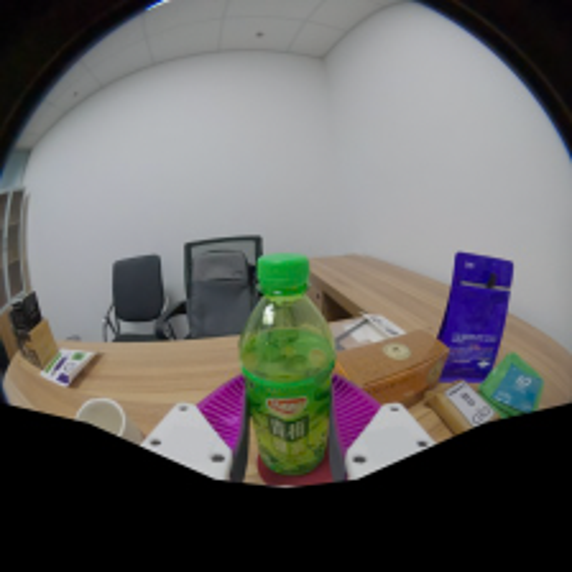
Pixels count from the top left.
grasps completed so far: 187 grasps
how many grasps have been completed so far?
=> 187 grasps have been completed so far.
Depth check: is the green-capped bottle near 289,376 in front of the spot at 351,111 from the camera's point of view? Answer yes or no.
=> yes
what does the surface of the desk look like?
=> it has a light brown wood-grain look.
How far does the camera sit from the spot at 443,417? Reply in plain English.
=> I'd say 183 millimetres.
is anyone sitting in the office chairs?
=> no, they're empty
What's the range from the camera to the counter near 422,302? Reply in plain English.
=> Approximately 551 millimetres.
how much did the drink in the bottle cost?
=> i can't tell the price from a photo.
